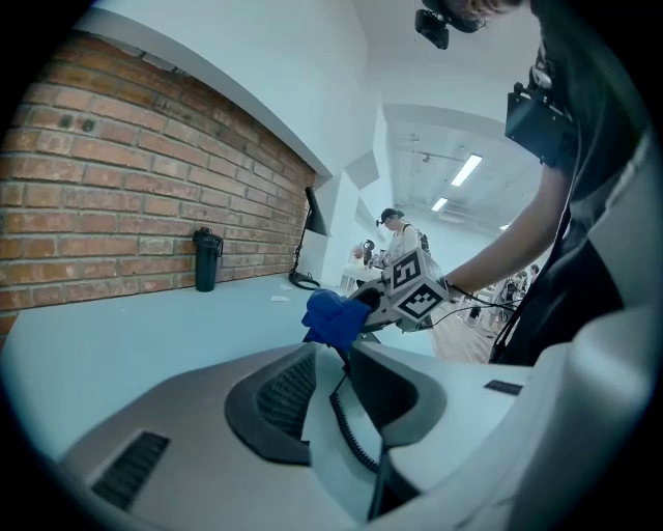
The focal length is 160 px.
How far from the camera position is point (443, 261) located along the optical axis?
4.202 m

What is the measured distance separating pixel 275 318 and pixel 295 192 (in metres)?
0.708

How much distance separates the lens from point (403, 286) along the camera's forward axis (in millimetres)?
210

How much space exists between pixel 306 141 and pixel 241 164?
0.289 metres

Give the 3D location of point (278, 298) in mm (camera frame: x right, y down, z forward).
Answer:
(-204, 130, 571)

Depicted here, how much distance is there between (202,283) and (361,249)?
2.353 meters

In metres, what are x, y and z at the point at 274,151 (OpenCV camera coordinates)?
(-0.269, -0.523, 0.612)

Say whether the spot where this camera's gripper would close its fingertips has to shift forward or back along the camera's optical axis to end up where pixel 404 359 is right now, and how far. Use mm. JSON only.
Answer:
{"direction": "back", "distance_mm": 41}

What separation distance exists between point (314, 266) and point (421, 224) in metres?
4.691

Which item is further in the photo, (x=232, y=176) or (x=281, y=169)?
(x=281, y=169)

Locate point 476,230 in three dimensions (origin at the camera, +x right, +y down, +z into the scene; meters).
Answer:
(4.495, -1.045, 3.807)

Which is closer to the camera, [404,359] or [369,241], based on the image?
[404,359]

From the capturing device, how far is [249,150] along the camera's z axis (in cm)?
50.5

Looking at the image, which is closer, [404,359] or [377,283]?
[404,359]

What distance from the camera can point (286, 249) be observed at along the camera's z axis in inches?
35.77

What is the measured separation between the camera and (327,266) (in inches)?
41.33

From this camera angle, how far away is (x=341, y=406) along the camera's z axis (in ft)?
0.669

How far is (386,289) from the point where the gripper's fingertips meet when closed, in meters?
0.175

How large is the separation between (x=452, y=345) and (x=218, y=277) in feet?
9.680

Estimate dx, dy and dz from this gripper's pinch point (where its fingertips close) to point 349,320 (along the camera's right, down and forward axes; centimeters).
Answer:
(2.5, 5.1, 16.7)

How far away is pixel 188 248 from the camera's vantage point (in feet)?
1.357

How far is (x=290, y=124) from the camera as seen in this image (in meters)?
0.473

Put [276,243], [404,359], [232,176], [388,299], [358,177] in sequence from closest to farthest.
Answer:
[404,359] → [388,299] → [232,176] → [276,243] → [358,177]

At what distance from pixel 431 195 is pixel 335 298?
204.68 inches

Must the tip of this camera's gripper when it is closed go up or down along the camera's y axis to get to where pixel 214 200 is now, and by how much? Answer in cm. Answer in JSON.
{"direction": "up", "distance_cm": 28.0}

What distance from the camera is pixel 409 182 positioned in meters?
3.688

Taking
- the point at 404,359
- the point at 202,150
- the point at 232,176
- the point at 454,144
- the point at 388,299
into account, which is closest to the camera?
the point at 404,359
